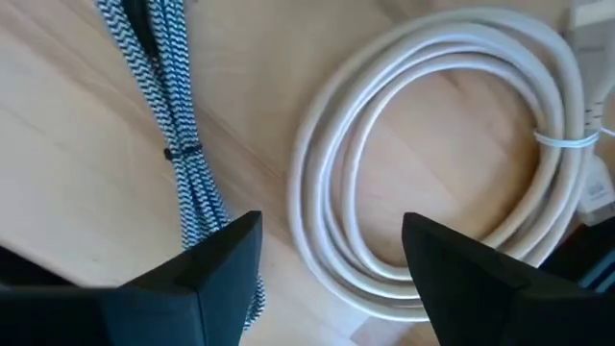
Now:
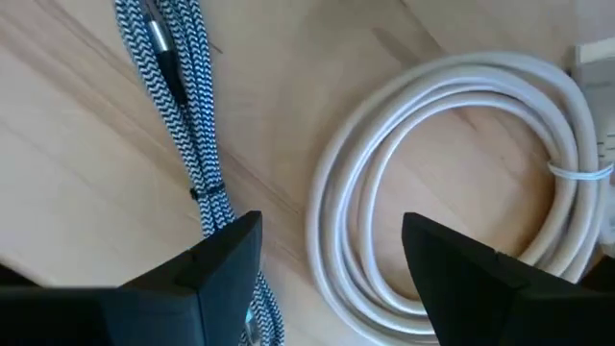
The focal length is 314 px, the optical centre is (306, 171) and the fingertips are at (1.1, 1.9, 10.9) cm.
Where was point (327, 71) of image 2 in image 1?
[312, 26]
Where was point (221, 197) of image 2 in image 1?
[198, 158]
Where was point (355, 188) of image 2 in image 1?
[338, 154]
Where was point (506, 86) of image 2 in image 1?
[497, 46]
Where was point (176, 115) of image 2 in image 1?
[145, 68]
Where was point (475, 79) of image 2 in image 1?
[465, 37]
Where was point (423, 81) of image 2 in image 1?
[411, 38]
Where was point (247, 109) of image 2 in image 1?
[226, 65]
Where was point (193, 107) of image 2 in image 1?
[165, 59]
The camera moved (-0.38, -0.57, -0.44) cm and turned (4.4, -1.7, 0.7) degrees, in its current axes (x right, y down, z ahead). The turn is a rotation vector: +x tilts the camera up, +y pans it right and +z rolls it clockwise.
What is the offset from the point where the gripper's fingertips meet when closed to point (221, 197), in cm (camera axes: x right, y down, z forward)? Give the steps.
Match in image 1: (198, 158)
Lens distortion: small
Corrected for the turn = (198, 158) rotated by (-4.4, 1.7, -0.7) degrees = (208, 183)
Disparity in y = 183 - 197 = -14 px
Pixels from centre = 183 - 171 = 12 px
Depth = (focal length · move down - pixels from centre · move ahead) / disparity = (314 · (-0.57) - 12 · (-0.44)) / (-14) = (-178.98 - (-5.28)) / (-14) = -173.7 / (-14) = 12.4 cm
Right of the camera = (x - centre x) · depth / focal length = (221 - 306) · 12.4 / 314 = -3.4 cm
Down from the camera = (y - centre y) · depth / focal length = (197 - 171) · 12.4 / 314 = 1.0 cm
From the fingertips = (right, down, depth) - fingertips = (-3.4, 1.0, 12.4) - (1.1, 1.9, 10.9) = (-4.5, -0.9, 1.5) cm
Between the fingers? no
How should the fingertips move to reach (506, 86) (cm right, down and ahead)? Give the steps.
Match in image 1: (497, 46)
Lens distortion: small
Corrected for the turn = (497, 46) rotated by (-4.4, 1.7, -0.7) degrees = (503, 69)
Disparity in y = 69 - 86 = -17 px
Pixels from centre = 69 - 171 = -102 px
Depth = (focal length · move down - pixels from centre · move ahead) / disparity = (314 · (-0.57) - (-102) · (-0.44)) / (-17) = (-178.98 - 44.88) / (-17) = -223.86 / (-17) = 13.2 cm
Right of the camera ≈ 8.6 cm
Down from the camera ≈ -3.6 cm
From the fingertips = (right, down, depth) - fingertips = (8.6, -3.6, 13.2) - (1.1, 1.9, 10.9) = (7.5, -5.5, 2.3) cm
Between the fingers? no
